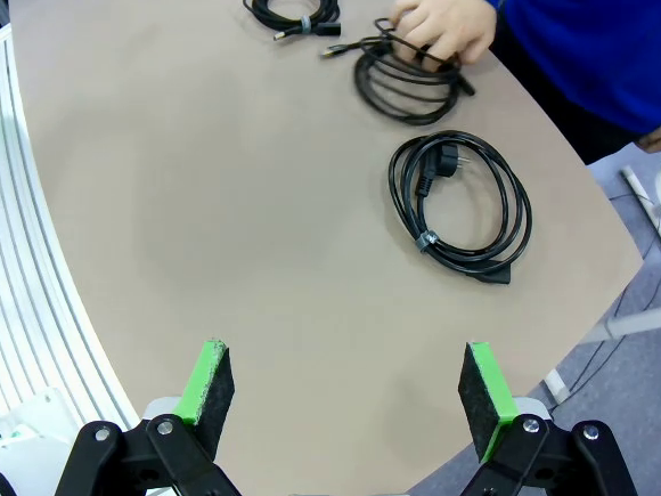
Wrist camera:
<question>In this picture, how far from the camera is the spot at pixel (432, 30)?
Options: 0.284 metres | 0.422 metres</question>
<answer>0.422 metres</answer>
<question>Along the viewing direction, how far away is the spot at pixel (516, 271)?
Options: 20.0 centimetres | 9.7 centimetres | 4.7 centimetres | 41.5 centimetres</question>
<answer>41.5 centimetres</answer>
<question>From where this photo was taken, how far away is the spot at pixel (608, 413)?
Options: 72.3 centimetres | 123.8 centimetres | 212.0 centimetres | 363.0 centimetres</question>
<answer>123.8 centimetres</answer>
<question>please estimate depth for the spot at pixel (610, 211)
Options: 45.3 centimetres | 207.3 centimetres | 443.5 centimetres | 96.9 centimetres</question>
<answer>45.3 centimetres</answer>
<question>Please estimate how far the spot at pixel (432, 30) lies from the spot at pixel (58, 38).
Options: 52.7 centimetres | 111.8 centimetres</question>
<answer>52.7 centimetres</answer>
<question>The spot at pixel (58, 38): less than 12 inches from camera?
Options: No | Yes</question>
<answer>No</answer>
